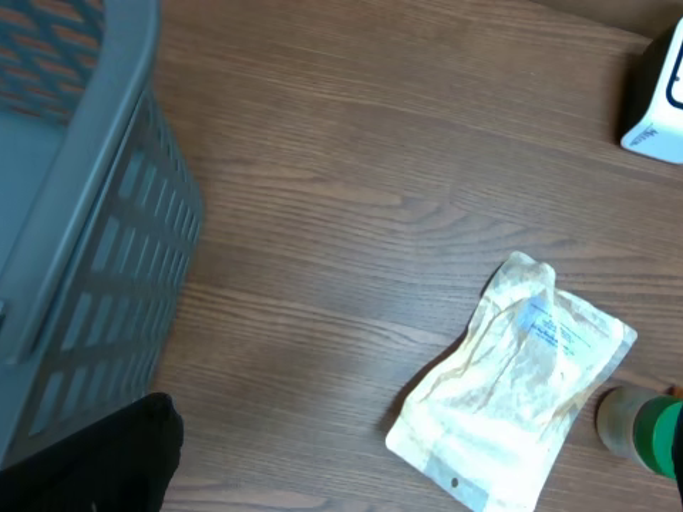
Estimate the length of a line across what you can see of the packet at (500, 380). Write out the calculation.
Real size ≈ 12.2 cm
Edge pixels: (457, 349), (568, 428)
Size in pixels = √((568 - 457)² + (428 - 349)²) = 136 px
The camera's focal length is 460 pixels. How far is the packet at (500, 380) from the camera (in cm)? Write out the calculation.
Distance = focal length × real size / size in pixels = 460 × 12.2 / 136 = 41.3 cm
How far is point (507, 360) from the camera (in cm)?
42.5
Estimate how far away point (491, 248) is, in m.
0.46
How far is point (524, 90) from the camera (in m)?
0.49
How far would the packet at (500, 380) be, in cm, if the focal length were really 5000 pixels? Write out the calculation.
Distance = focal length × real size / size in pixels = 5000 × 12.2 / 136 = 448.5 cm
